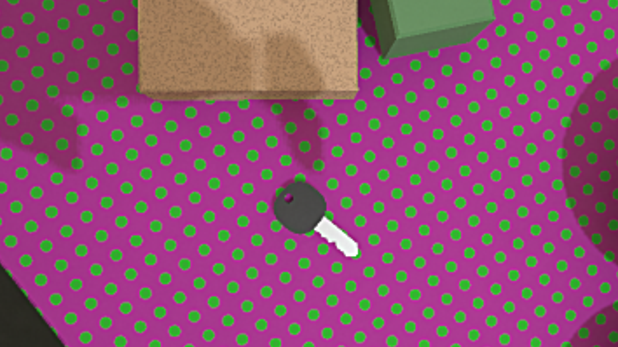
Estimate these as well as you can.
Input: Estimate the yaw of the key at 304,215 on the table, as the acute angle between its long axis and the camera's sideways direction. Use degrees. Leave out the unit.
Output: 40
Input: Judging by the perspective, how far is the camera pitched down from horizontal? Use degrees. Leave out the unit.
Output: 89
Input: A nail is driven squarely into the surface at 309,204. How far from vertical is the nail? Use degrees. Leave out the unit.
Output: 0
